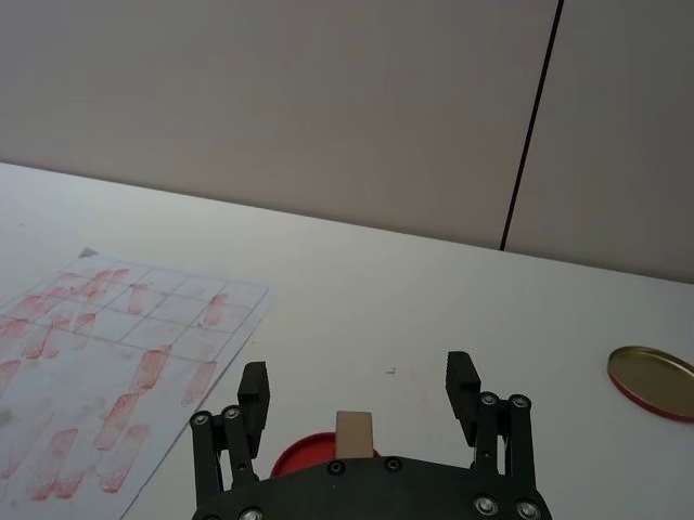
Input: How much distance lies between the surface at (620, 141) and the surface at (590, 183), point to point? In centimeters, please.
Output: That's roughly 4.7 cm.
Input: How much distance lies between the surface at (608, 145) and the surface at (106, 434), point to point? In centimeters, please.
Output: That's roughly 48.5 cm.
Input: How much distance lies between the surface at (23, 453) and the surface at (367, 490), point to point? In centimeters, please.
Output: That's roughly 22.4 cm.
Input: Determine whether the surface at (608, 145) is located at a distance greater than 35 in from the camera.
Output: no
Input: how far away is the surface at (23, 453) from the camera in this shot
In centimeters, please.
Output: The camera is 22.7 cm from the surface at (23, 453).
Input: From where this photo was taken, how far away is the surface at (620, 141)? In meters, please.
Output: Estimated at 0.416 m.
